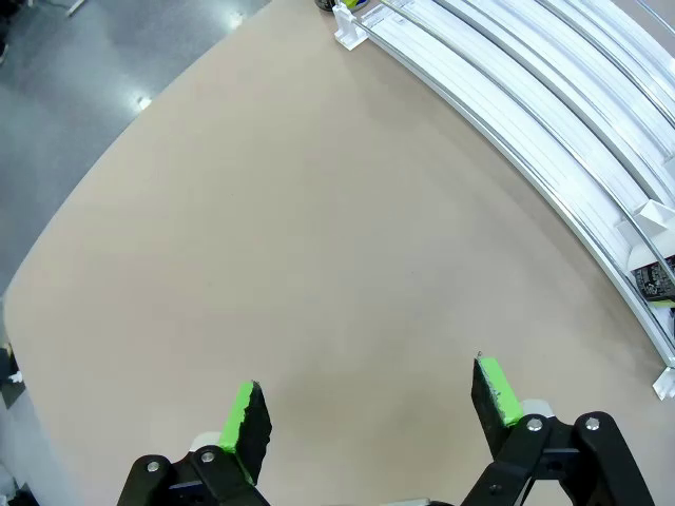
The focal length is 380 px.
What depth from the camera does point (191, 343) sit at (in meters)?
0.268

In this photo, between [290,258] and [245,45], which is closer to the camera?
[290,258]

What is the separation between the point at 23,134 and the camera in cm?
168.6

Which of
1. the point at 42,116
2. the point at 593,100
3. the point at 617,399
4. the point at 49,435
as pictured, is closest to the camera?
the point at 617,399

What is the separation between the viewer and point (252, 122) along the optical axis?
0.281m

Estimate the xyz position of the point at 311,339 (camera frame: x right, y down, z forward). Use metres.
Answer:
(-0.017, 0.055, 0.249)

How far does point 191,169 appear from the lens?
0.287 meters

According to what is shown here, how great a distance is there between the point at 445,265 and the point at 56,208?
1.924m

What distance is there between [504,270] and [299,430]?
0.570ft

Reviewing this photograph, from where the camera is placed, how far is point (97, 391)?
0.283m

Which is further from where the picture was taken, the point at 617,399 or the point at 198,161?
the point at 198,161

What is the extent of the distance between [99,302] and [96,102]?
1795 mm

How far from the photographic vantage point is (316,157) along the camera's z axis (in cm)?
26.5

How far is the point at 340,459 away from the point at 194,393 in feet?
0.387

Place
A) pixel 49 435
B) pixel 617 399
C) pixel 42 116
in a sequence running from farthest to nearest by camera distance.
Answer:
pixel 42 116 → pixel 49 435 → pixel 617 399

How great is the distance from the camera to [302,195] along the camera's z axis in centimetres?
26.4

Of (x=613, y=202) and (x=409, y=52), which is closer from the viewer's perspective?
(x=613, y=202)

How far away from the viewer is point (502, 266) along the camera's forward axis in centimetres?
23.0

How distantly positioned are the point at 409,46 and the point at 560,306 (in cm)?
21.6

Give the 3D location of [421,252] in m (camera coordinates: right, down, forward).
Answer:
(0.054, -0.003, 0.242)

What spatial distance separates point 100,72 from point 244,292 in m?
2.039

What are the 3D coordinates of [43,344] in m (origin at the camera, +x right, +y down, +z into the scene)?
(-0.305, 0.090, 0.306)

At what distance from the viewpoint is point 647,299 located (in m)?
0.190
